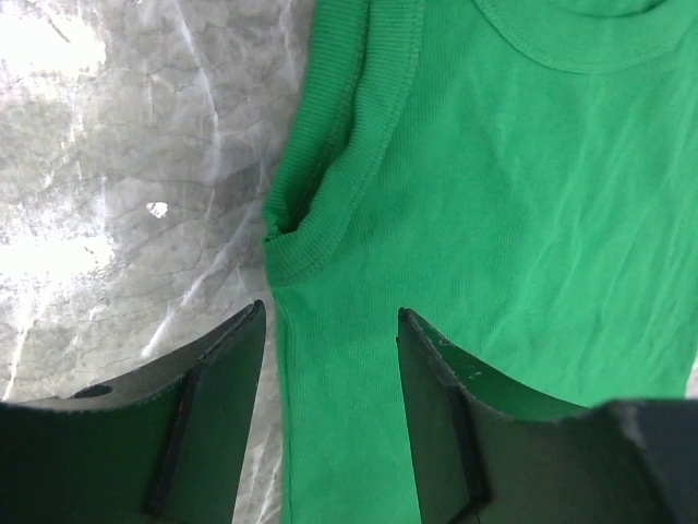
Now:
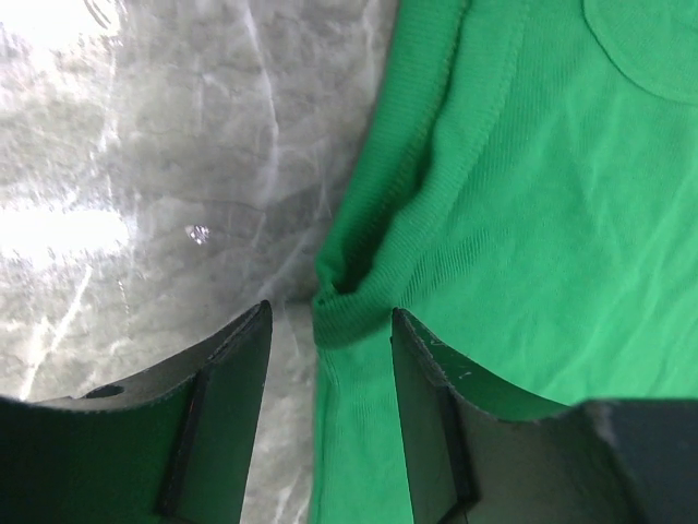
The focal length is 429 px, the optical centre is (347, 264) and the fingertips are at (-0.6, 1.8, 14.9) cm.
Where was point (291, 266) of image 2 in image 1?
[242, 235]
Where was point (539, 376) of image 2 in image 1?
[482, 324]
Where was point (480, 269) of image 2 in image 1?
[413, 221]
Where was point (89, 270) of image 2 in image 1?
[67, 244]
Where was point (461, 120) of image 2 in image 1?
[379, 88]
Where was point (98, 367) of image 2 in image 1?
[79, 332]
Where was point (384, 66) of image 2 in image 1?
[302, 61]
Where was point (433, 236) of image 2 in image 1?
[365, 189]
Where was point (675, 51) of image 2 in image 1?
[557, 29]
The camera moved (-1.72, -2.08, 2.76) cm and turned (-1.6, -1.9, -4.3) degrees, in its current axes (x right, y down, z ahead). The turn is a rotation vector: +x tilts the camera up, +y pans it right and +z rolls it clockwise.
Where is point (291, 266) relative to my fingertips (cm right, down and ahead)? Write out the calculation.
In image 1: (242, 235)
Lens distortion: small
Without the rotation = (242, 235) rotated by (1.6, 1.9, 4.3) degrees = (260, 216)
Shift in y = 216 - 266 = -50 px
Pixels from centre = 216 - 264 = -48 px
Depth = (focal length × move down - pixels from centre × move ahead) / shift = (429 × (-2.08) - (-48) × 2.76) / (-50) = (-892.32 - (-132.48)) / (-50) = -759.84 / (-50) = 15.2 cm
Right of the camera = (x - centre x) × depth / focal length = (291 - 347) × 15.2 / 429 = -2.0 cm
Down from the camera = (y - centre y) × depth / focal length = (266 - 264) × 15.2 / 429 = 0.1 cm
Offset = (right, down, depth) - fingertips = (-2.0, 0.1, 15.2) - (-0.6, 1.8, 14.9) = (-1.4, -1.7, 0.3) cm
If I closed now, would that point be between the fingertips? maybe
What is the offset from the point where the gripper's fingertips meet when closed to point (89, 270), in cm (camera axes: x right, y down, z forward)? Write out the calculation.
In image 1: (67, 244)
Lens distortion: small
Without the rotation = (67, 244) rotated by (1.6, 1.9, 4.3) degrees = (89, 212)
Shift in y = 212 - 270 = -58 px
Pixels from centre = 212 - 264 = -52 px
Depth = (focal length × move down - pixels from centre × move ahead) / shift = (429 × (-2.08) - (-52) × 2.76) / (-58) = (-892.32 - (-143.52)) / (-58) = -748.8 / (-58) = 12.9 cm
Right of the camera = (x - centre x) × depth / focal length = (89 - 347) × 12.9 / 429 = -7.8 cm
Down from the camera = (y - centre y) × depth / focal length = (270 - 264) × 12.9 / 429 = 0.2 cm
Offset = (right, down, depth) - fingertips = (-7.8, 0.2, 12.9) - (-0.6, 1.8, 14.9) = (-7.2, -1.6, -2.0) cm
If I closed now, would that point be between the fingertips? no
